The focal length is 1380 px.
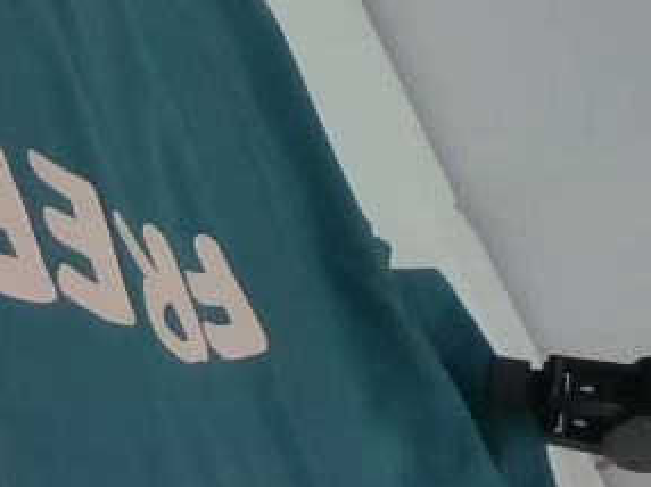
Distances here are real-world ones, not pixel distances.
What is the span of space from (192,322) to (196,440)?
5.0cm

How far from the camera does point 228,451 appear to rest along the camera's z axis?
0.413 metres

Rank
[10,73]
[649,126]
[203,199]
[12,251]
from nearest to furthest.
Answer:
[12,251] → [10,73] → [203,199] → [649,126]

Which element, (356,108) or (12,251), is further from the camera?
(356,108)

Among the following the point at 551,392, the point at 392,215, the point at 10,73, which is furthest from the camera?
the point at 392,215

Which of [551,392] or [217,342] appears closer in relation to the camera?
[217,342]

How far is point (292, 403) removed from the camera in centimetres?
47.5

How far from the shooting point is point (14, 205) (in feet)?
1.228

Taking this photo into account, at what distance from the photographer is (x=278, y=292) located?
1.701 ft

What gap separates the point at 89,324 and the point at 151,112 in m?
0.143

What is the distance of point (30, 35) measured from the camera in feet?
1.446

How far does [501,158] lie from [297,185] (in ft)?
1.272

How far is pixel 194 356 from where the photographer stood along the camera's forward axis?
42.6 centimetres

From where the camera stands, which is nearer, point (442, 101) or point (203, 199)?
point (203, 199)

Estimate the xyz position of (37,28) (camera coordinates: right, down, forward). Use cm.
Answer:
(-9.4, -7.0, 45.0)

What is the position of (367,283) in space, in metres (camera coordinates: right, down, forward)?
(0.018, 0.017, 0.583)

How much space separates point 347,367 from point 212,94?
12.8 centimetres

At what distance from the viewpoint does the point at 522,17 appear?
977 millimetres

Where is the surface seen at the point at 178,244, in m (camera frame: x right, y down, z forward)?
(-0.049, 0.000, 0.460)

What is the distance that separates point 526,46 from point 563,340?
209 mm

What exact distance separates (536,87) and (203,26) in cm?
40.0

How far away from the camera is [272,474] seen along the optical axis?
43.1 cm

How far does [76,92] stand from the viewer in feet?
1.477
